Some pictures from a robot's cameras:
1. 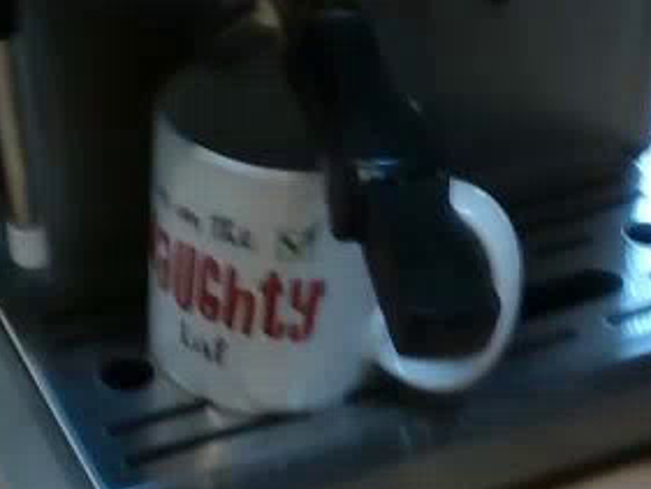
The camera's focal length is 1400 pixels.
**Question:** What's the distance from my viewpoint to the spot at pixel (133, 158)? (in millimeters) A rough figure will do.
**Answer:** 481 millimetres.

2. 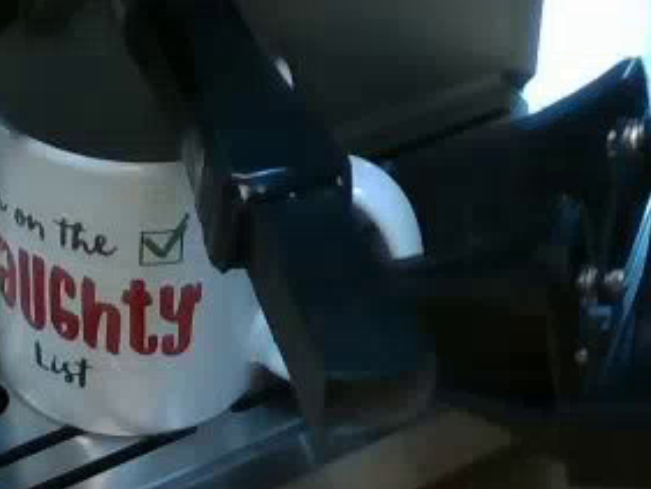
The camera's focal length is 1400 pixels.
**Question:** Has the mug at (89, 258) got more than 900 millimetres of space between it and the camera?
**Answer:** Nope.

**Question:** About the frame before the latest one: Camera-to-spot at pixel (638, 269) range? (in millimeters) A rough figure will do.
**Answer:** 541 millimetres.

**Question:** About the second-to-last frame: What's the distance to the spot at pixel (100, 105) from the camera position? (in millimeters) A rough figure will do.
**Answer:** 462 millimetres.

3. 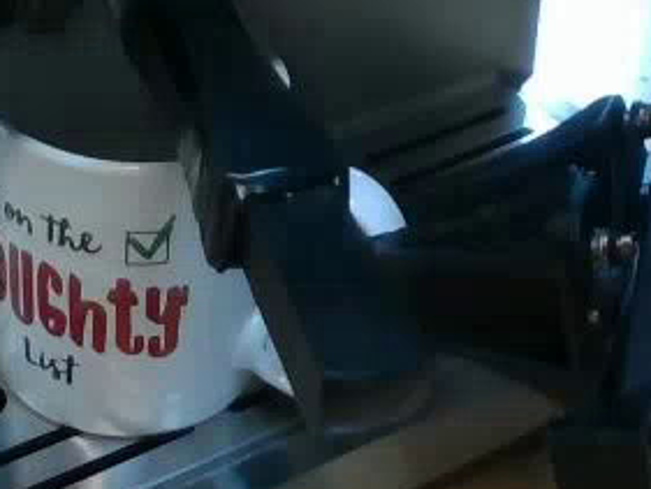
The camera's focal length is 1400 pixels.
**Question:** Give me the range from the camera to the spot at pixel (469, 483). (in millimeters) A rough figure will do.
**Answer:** 464 millimetres.

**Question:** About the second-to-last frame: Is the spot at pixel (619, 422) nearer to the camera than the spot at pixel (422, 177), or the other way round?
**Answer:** The spot at pixel (619, 422).

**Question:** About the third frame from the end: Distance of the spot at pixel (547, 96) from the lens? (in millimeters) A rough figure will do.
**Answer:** 572 millimetres.

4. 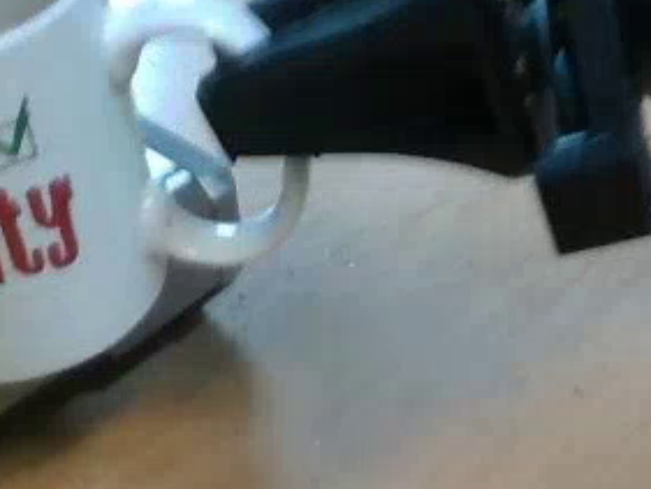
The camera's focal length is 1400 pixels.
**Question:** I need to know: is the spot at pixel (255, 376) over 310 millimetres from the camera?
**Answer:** Yep.

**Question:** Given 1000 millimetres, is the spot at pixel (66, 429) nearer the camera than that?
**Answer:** Yep.

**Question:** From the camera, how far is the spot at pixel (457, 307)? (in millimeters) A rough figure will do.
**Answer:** 548 millimetres.

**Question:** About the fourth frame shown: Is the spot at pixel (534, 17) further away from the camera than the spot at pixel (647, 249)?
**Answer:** Nope.

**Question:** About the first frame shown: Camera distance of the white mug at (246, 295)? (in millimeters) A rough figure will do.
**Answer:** 424 millimetres.

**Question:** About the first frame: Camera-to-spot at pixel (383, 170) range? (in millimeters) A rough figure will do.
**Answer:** 321 millimetres.

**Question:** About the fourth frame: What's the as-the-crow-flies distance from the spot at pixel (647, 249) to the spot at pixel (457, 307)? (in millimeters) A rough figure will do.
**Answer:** 101 millimetres.

